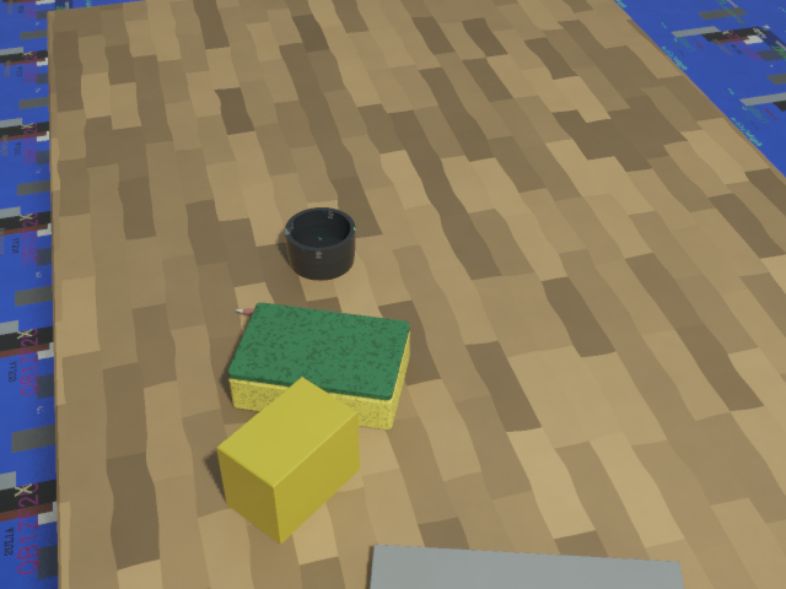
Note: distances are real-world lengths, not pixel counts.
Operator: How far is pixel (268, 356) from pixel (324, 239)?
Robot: Approximately 15.5 centimetres
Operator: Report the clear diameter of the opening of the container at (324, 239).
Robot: Approximately 4.4 centimetres
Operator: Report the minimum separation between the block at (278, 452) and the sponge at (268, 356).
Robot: Approximately 1.2 centimetres
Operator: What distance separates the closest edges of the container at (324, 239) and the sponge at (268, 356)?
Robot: Approximately 6.2 centimetres
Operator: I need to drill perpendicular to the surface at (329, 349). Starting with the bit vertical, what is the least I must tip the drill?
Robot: Approximately 0 deg
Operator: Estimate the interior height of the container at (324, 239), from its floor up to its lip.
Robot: Approximately 2.4 centimetres
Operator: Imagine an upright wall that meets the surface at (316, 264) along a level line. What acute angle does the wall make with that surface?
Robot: Approximately 2 deg
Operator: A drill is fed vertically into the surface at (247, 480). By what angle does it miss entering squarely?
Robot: Approximately 90 deg
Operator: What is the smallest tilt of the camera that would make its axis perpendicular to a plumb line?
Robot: Approximately 42 deg
